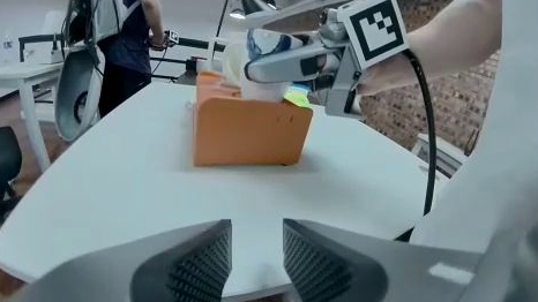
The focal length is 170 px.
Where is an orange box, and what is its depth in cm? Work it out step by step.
Pixel: (237, 130)
Edge pixels: (194, 119), (311, 119)
Size in the image = 311 - 194 = 117 px
Real size ~ 14.2 cm
Depth = focal length * real size / size in the image = 170 * 14.2 / 117 = 20.6 cm
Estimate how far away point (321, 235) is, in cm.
8.1
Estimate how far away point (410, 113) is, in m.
1.63
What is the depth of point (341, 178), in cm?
25.4
